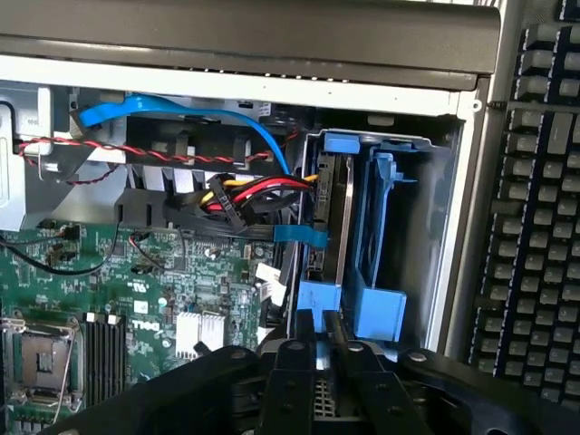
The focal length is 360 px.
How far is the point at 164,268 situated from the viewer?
32.4 cm

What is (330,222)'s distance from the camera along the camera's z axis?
0.183 metres

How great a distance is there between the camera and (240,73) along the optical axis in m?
0.155

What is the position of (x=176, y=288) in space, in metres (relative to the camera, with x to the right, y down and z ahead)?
(-0.107, 0.063, 0.335)

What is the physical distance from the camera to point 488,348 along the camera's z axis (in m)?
0.307

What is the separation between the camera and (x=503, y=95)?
298 millimetres

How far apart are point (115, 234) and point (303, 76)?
0.233 meters

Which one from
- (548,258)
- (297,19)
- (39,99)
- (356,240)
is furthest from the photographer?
(548,258)

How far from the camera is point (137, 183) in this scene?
0.795 ft

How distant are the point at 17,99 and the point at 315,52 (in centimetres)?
20.9

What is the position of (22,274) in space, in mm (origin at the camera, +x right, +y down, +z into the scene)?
(-260, 51, 343)

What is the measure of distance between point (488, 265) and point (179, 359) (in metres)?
0.297

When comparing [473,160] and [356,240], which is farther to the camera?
[356,240]

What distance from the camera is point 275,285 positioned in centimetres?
26.4

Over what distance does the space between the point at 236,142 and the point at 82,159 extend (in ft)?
0.292

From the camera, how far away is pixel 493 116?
30.2cm

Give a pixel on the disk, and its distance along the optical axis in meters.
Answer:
[344, 227], 0.184 meters

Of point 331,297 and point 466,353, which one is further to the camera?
point 466,353
